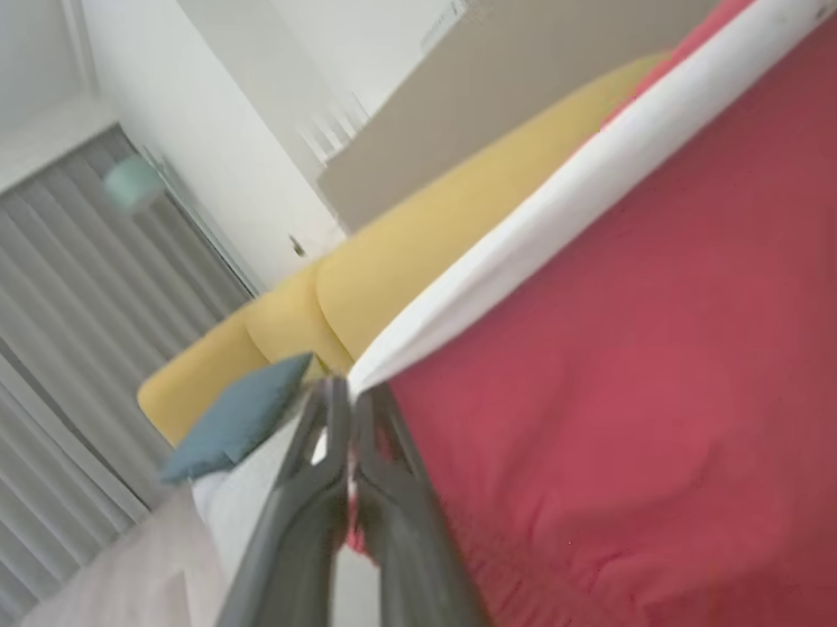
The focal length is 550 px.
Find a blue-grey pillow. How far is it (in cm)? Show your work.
Location: (237, 423)
Edges: (190, 478), (295, 355)
Apparent size = sqrt((295 - 190)**2 + (478 - 355)**2) = 162 px
True size ~ 50.6 cm
Distance from the camera = focal length * true size / apparent size = 550 * 50.6 / 162 = 171.8 cm
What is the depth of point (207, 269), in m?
3.664
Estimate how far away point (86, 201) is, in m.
3.443
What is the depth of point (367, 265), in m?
1.218
